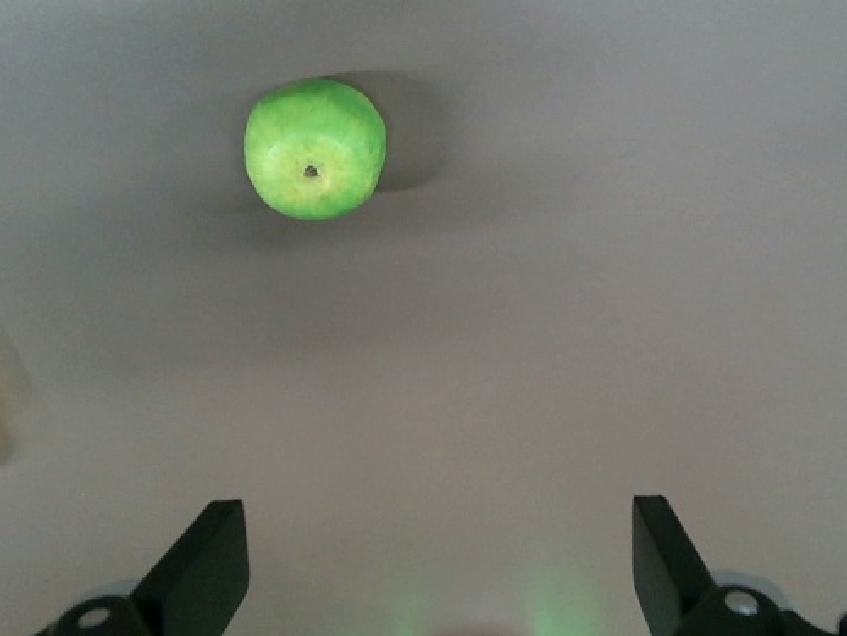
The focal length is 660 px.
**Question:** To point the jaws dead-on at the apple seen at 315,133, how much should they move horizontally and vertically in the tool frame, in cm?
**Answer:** 7.5 to the left; 11.0 up

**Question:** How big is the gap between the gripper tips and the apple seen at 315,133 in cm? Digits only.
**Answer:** 23.5

